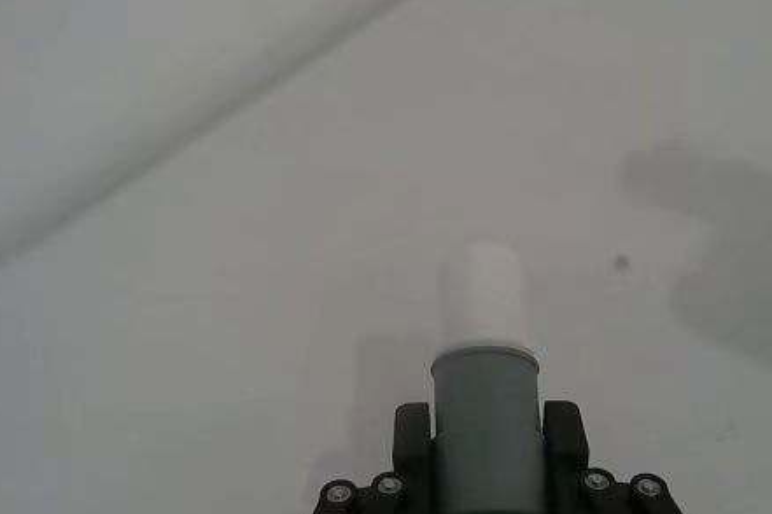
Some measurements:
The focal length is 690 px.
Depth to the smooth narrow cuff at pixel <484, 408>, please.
151 millimetres
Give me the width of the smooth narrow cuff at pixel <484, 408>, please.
23 millimetres
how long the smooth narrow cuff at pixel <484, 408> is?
36 millimetres
